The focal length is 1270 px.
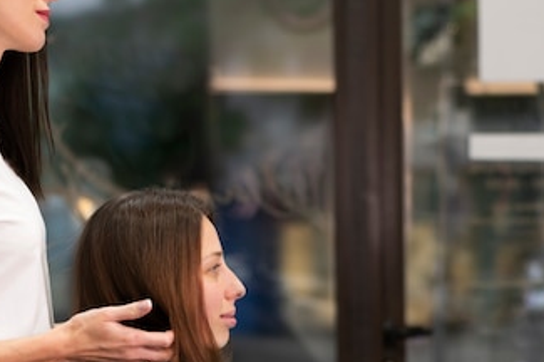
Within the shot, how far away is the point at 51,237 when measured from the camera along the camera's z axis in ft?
12.0

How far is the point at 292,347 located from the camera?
3699 millimetres

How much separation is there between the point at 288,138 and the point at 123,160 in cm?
48

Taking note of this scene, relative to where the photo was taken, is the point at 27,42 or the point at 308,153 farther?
the point at 308,153

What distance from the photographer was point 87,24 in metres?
3.70

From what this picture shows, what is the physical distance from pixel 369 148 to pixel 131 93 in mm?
708

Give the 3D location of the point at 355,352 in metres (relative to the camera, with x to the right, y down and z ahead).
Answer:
(0.24, 0.50, 3.69)

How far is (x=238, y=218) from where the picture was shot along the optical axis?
3697 mm

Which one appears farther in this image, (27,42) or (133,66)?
(133,66)

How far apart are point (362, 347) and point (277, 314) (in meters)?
0.27

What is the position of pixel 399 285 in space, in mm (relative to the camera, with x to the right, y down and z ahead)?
(373, 307, 3706)

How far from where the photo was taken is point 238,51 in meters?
3.71

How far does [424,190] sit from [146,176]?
2.67 feet

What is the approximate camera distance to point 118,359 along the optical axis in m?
1.38

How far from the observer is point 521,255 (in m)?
3.76

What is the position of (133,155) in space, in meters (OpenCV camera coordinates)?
(-0.40, -0.07, 3.67)

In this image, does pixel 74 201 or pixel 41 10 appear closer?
pixel 41 10

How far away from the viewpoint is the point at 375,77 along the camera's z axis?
3.69 m

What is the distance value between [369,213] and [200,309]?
2005 millimetres

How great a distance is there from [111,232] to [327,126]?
2.04 meters

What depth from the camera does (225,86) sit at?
3.70 m
